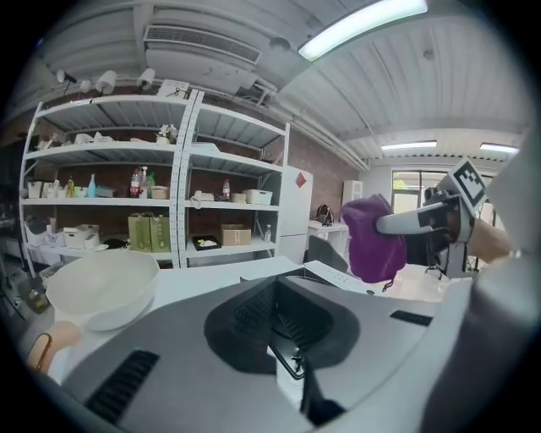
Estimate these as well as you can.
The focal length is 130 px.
Question: Point (305, 178) or point (331, 282), which one's closer?
Answer: Point (331, 282)

Question: Point (197, 280) or point (292, 202), which one's closer?
Answer: Point (197, 280)

Question: Point (190, 217) or point (299, 294), which one's closer?
Answer: Point (299, 294)

Question: From the camera, how far is point (294, 106) in metres? Round it.
Answer: Roughly 1.9 meters

Question: Estimate how far point (299, 294) lies from point (190, 217) in the physical scene. Use metres. Round it.
Answer: Roughly 1.7 meters

Question: Distance of point (294, 106) relative to point (331, 282) in metres? Round it.
Answer: Roughly 2.8 meters

